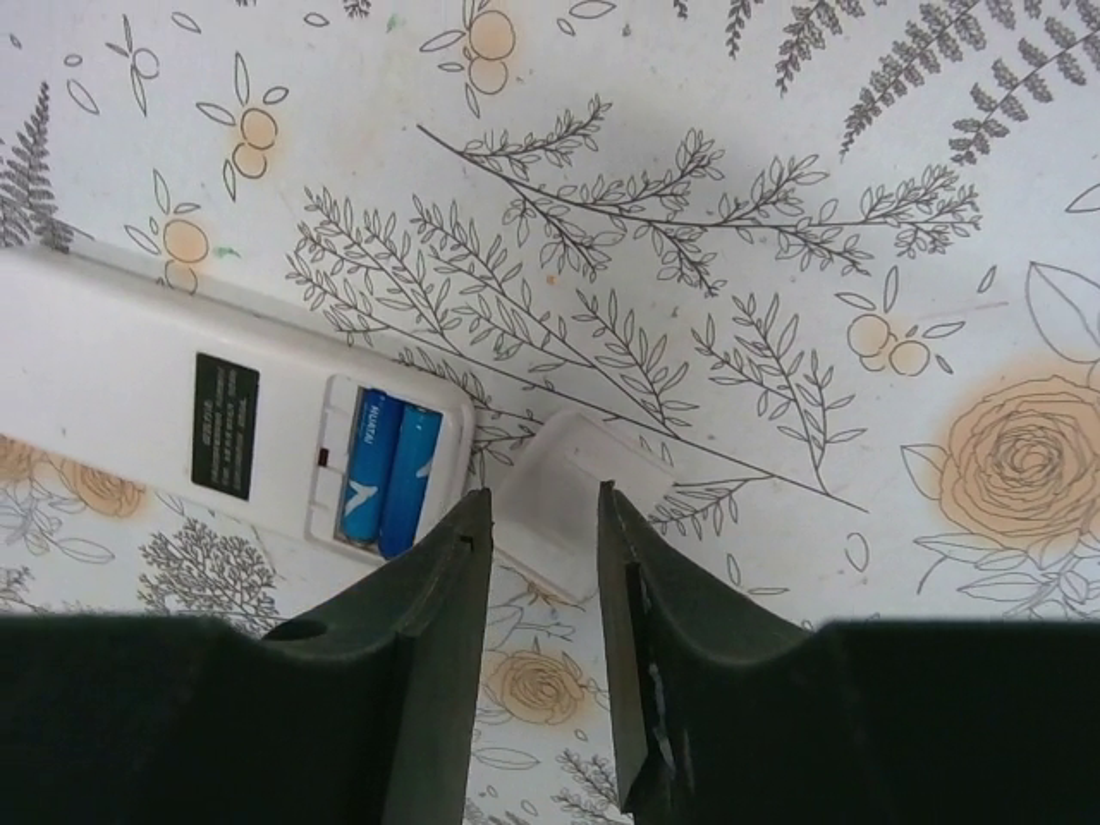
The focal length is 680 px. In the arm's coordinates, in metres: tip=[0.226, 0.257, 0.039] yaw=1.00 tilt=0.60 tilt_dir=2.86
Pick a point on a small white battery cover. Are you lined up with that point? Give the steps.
Small white battery cover: at (543, 506)
Spot straight below the gripper: (565, 464)
Error right in the image: about -0.006 m
Error up in the image: about -0.013 m
Image right, in the arm's axes = (cos(yaw), sin(yaw)) = (cos(1.00), sin(1.00)) = (0.540, 0.841)
Image up, in the arm's axes = (-sin(yaw), cos(yaw)) = (-0.841, 0.540)
Move = error right * image right + error up * image up = -0.006 * (0.540, 0.841) + (-0.013) * (-0.841, 0.540) = (0.008, -0.012) m
New position = tip + move = (0.226, 0.257) + (0.008, -0.012) = (0.234, 0.245) m
Distance to move = sqrt(0.008^2 + (-0.012)^2) = 0.014 m
Lined up (within 0.02 m)? 0.014 < 0.02, so yes
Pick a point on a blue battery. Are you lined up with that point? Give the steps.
Blue battery: at (380, 411)
Spot straight below the gripper: (565, 464)
Error right in the image: about -0.042 m
Error up in the image: about 0.016 m
Image right, in the arm's axes = (cos(yaw), sin(yaw)) = (cos(1.00), sin(1.00)) = (0.540, 0.841)
Image up, in the arm's axes = (-sin(yaw), cos(yaw)) = (-0.841, 0.540)
Move = error right * image right + error up * image up = -0.042 * (0.540, 0.841) + 0.016 * (-0.841, 0.540) = (-0.036, -0.027) m
New position = tip + move = (0.226, 0.257) + (-0.036, -0.027) = (0.190, 0.230) m
Distance to move = sqrt((-0.036)^2 + (-0.027)^2) = 0.045 m
Lined up (within 0.02 m)? 0.045 >= 0.02, so no
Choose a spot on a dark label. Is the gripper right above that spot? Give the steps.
Dark label: at (227, 387)
Spot straight below the gripper: (565, 464)
Error right in the image: about -0.080 m
Error up in the image: about 0.021 m
Image right, in the arm's axes = (cos(yaw), sin(yaw)) = (cos(1.00), sin(1.00)) = (0.540, 0.841)
Image up, in the arm's axes = (-sin(yaw), cos(yaw)) = (-0.841, 0.540)
Move = error right * image right + error up * image up = -0.080 * (0.540, 0.841) + 0.021 * (-0.841, 0.540) = (-0.061, -0.056) m
New position = tip + move = (0.226, 0.257) + (-0.061, -0.056) = (0.165, 0.201) m
Distance to move = sqrt((-0.061)^2 + (-0.056)^2) = 0.083 m
Lined up (within 0.02 m)? 0.083 >= 0.02, so no
